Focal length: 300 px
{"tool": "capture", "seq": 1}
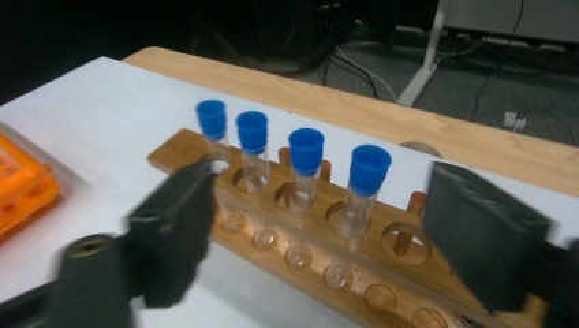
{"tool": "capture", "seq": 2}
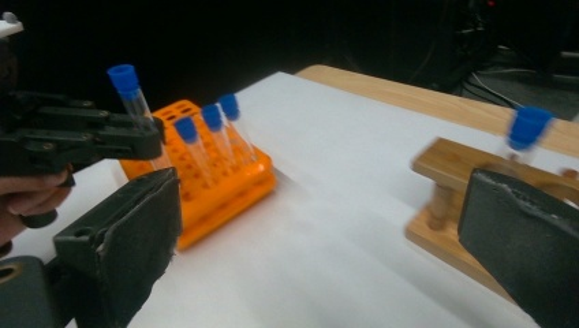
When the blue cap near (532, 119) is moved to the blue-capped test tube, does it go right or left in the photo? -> Left
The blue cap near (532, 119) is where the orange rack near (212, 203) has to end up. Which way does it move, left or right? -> Right
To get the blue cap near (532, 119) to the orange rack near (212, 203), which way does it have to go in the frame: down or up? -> Down
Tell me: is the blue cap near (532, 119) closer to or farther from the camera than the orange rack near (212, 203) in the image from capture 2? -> Closer
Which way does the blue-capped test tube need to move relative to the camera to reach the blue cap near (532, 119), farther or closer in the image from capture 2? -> Closer
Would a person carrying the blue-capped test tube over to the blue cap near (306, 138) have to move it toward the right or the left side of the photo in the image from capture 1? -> Right
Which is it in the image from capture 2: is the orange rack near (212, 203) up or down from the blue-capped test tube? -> Down
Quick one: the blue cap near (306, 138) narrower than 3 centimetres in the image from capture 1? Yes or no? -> Yes
